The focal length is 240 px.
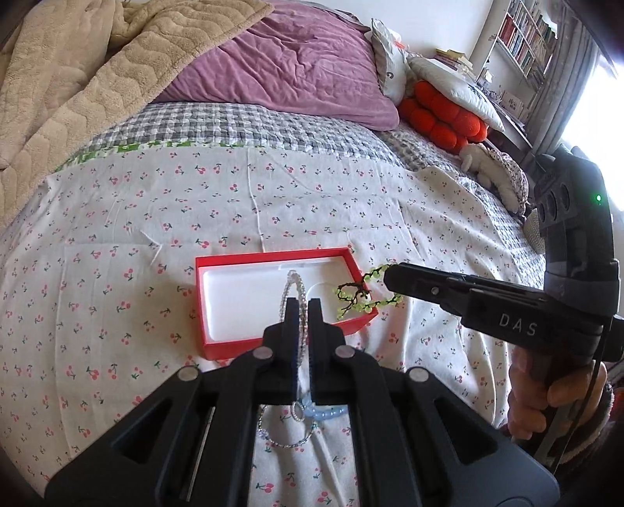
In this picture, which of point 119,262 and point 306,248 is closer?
point 119,262

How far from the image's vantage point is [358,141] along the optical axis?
551 millimetres

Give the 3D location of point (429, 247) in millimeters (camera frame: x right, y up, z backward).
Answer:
(251, -4, -427)

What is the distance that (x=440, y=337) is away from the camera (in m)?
0.298

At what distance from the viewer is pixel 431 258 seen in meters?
0.412

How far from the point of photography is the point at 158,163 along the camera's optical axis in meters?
0.324

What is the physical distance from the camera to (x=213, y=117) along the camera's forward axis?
1.382 feet

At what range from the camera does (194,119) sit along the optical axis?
15.76 inches

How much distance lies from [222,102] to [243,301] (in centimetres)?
52.2

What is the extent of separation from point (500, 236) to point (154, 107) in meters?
0.934

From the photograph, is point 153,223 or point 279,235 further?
point 279,235

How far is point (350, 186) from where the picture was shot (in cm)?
46.7

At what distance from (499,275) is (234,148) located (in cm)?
61.0

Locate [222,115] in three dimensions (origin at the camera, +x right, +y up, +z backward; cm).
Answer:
(-16.8, 27.5, -43.5)

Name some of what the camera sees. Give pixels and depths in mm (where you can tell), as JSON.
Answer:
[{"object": "cherry-print bedspread", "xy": [155, 203], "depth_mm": 293}, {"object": "red box", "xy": [272, 300], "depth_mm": 242}, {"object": "beige blanket", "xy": [78, 78]}, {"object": "clear bead bracelet", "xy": [293, 288]}, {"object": "bookshelf", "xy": [523, 35]}, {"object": "purple duvet", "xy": [296, 66], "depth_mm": 545}]

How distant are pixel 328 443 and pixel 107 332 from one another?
0.261 meters

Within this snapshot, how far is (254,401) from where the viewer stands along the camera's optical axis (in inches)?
2.32

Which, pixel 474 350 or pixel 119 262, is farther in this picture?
pixel 474 350
